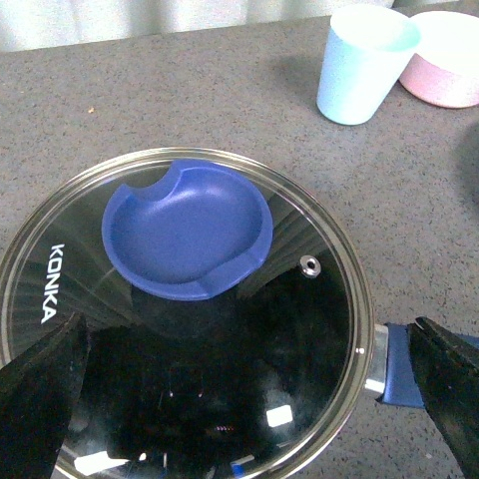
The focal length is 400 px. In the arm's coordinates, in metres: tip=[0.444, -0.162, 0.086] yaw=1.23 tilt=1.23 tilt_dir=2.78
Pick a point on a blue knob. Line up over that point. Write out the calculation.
Blue knob: at (187, 231)
Going straight down, the gripper lands at: (204, 459)
Offset right in the picture: about -0.015 m
Offset up in the picture: about 0.050 m
Picture right, in the arm's axes = (cos(yaw), sin(yaw)) = (cos(1.23), sin(1.23)) = (0.334, 0.942)
Picture up, in the arm's axes = (-sin(yaw), cos(yaw)) = (-0.942, 0.334)
Move = offset right * picture right + offset up * picture up = -0.015 * (0.334, 0.942) + 0.050 * (-0.942, 0.334) = (-0.052, 0.003) m
Goal = tip + move = (0.444, -0.162) + (-0.052, 0.003) = (0.392, -0.159) m
Length of the move = sqrt((-0.052)^2 + 0.003^2) = 0.052 m
Lined up already (within 0.02 m)? 0.052 >= 0.02, so no
